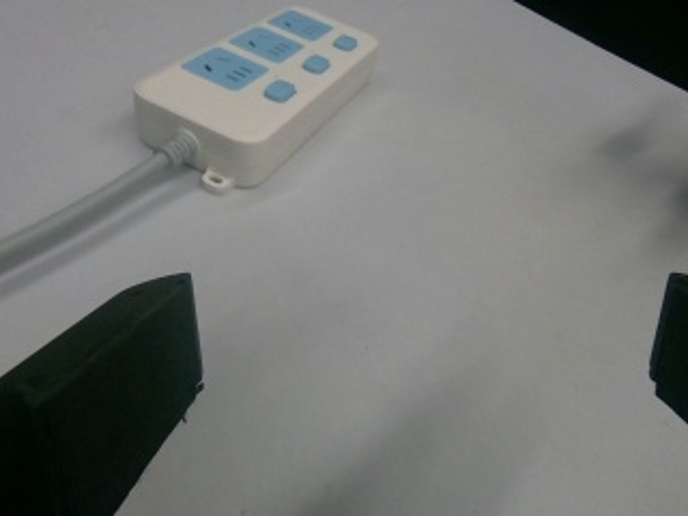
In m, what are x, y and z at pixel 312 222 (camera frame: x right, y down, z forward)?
(-0.015, -0.017, 0.231)

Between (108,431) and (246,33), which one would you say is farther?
(246,33)

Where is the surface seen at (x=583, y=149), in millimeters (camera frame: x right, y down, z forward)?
(182, -82, 339)

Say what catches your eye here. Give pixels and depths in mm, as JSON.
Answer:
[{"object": "strip", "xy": [254, 74], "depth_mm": 256}]

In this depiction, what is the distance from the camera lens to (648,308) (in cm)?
23.8

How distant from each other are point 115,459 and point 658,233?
0.33 meters

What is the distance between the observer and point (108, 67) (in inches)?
11.14

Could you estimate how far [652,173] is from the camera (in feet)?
1.11

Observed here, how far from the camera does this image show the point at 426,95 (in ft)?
1.12

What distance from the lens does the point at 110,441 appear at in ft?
0.22

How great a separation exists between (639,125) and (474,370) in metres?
0.33

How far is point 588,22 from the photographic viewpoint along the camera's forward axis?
581 mm

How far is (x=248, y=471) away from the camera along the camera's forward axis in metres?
0.15

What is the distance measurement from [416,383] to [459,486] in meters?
0.04

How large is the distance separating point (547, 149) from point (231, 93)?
222mm

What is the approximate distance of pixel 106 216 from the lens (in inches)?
8.24

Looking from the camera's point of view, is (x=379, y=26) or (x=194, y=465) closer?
(x=194, y=465)

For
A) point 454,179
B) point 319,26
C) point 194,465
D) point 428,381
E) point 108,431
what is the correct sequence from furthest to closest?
point 319,26 > point 454,179 > point 428,381 > point 194,465 > point 108,431
